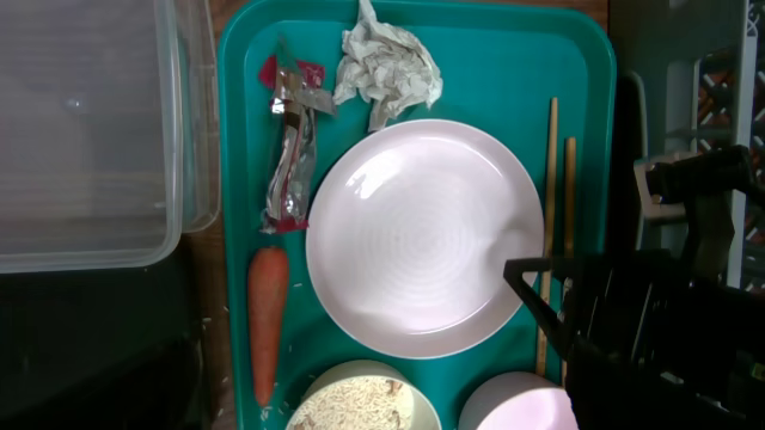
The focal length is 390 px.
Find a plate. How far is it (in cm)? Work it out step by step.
Position in the image: (426, 209)
Edges: (377, 350), (468, 126)
Size in pixels = √((468 − 377)² + (350 − 126)²) = 242 px
Real size ≈ 18.8 cm
Depth = focal length × real size / size in pixels = 390 × 18.8 / 242 = 30.3 cm
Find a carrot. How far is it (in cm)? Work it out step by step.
Position in the image: (269, 266)
Edges: (249, 325), (280, 327)
Size in pixels = √((280 − 249)² + (327 − 325)²) = 31 px
Real size ≈ 2.2 cm
Depth = focal length × real size / size in pixels = 390 × 2.2 / 31 = 27.7 cm
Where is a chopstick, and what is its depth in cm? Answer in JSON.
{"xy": [554, 103], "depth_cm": 31.6}
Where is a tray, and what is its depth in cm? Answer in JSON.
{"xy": [519, 55], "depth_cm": 30.9}
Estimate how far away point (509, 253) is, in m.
0.326
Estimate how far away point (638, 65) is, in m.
0.298
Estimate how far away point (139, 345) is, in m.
0.292
